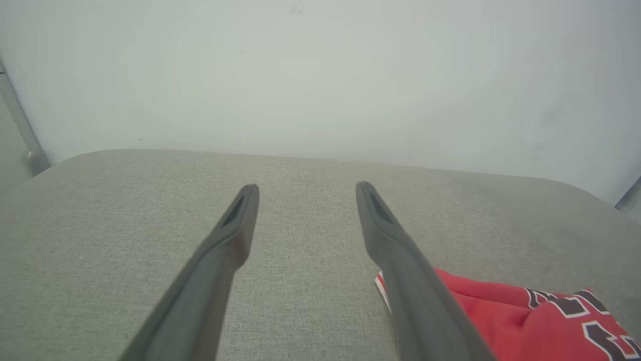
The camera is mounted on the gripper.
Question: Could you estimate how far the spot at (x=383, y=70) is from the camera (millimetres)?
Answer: Approx. 579 millimetres.

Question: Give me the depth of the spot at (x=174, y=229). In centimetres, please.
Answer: Approx. 28.1 centimetres.

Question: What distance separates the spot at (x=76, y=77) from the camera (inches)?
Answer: Approx. 21.3 inches.

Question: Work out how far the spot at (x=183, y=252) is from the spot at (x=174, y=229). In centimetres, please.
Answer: Approx. 4.0 centimetres.

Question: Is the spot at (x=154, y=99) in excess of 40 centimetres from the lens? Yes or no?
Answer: Yes.

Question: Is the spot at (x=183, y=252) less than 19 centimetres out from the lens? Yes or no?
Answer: No.

